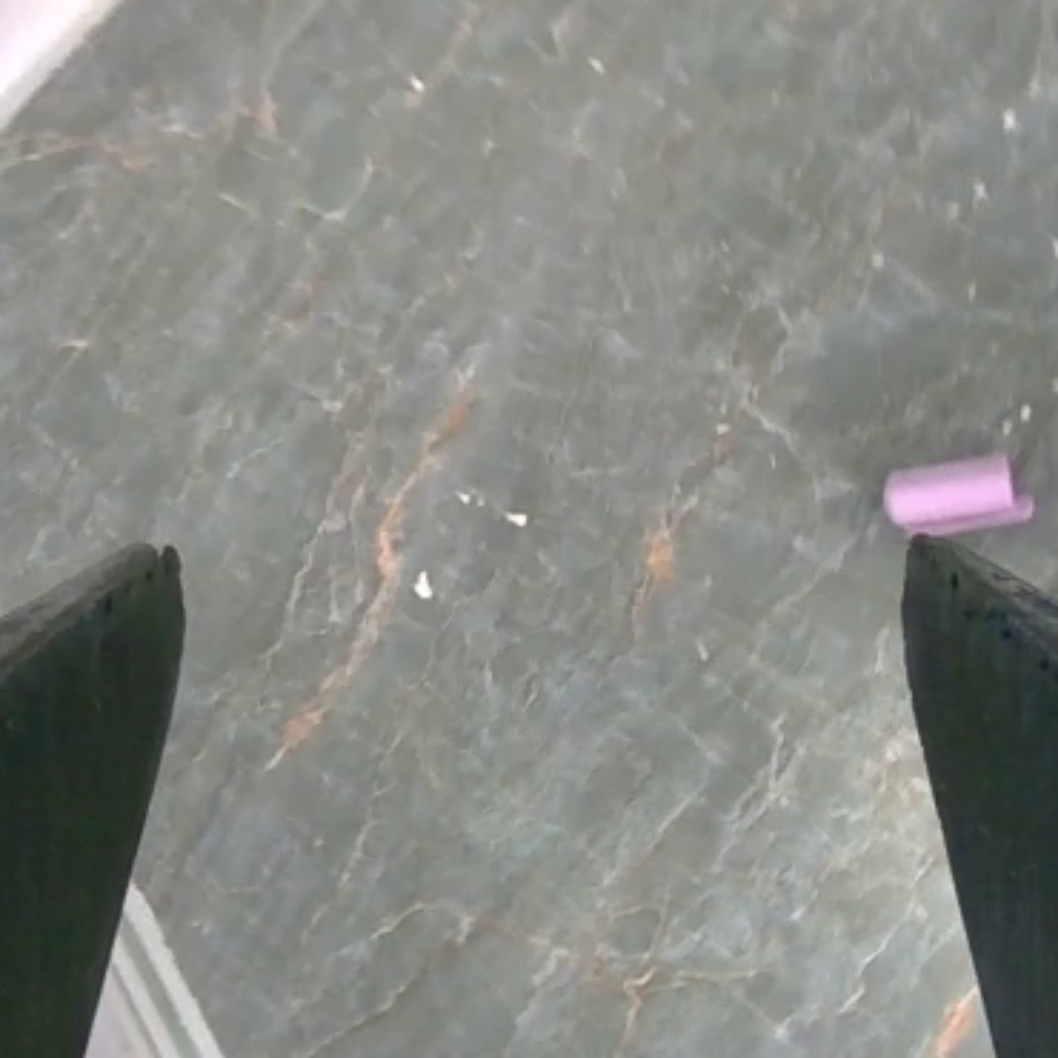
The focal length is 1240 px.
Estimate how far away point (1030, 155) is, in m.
0.416
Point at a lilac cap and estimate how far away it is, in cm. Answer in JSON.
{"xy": [956, 493], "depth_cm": 39.2}
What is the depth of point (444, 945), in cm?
45.9
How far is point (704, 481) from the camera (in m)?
0.445
